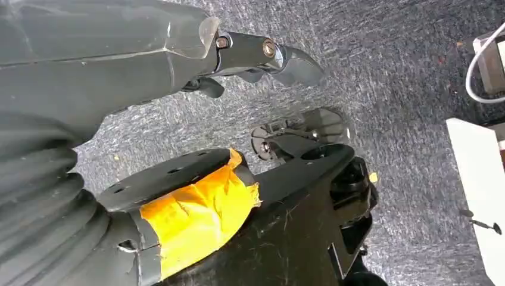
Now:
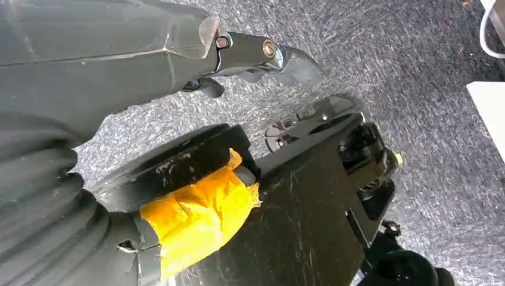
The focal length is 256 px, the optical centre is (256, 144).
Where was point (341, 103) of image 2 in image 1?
[330, 117]
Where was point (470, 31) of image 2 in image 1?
[458, 71]
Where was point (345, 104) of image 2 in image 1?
[334, 118]
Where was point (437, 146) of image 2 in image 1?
[410, 171]
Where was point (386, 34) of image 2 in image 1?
[383, 59]
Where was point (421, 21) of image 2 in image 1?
[417, 52]
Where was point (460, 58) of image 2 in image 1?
[445, 94]
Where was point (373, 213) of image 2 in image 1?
[350, 243]
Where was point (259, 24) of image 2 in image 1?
[263, 24]
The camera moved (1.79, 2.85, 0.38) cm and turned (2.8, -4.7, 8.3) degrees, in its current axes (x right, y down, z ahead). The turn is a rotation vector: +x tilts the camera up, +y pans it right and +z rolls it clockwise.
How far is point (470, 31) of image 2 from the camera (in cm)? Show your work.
Match in image 1: (458, 71)
Lens distortion: small
Without the rotation = (458, 71) rotated by (-2.8, 4.7, -8.3) degrees = (478, 48)
Shift in y = 48 - 31 = 17 px
Pixels from centre = 48 - 144 = -96 px
Depth = (focal length × move down - pixels from centre × move ahead) / shift = (256 × 2.85 - (-96) × 0.38) / 17 = (729.6 - (-36.48)) / 17 = 766.08 / 17 = 45.1 cm
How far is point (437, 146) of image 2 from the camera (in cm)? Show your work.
Match in image 1: (410, 171)
Lens distortion: small
Without the rotation = (410, 171) rotated by (-2.8, 4.7, -8.3) degrees = (444, 160)
Shift in y = 160 - 146 = 14 px
Pixels from centre = 160 - 144 = 16 px
Depth = (focal length × move down - pixels from centre × move ahead) / shift = (256 × 2.85 - 16 × 0.38) / 14 = (729.6 - 6.08) / 14 = 723.52 / 14 = 51.7 cm
